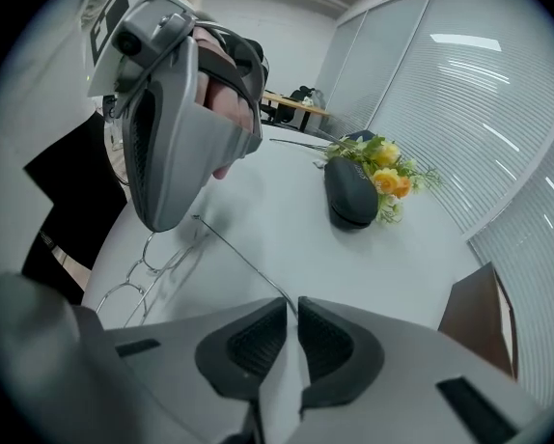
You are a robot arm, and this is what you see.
Estimate the depth separation of point (350, 166) relative to point (204, 291). Reply in plain English.
Roughly 9.4 cm.
Roughly how much farther back than point (246, 195) is point (319, 126)? Reply in plain English.
179.9 cm more distance.
Say the depth of point (352, 179). Reply in plain English.
It's about 18.3 cm away.
Camera distance of point (208, 199)? Reply in plain English.
Point (208, 199) sits about 18.5 cm away.
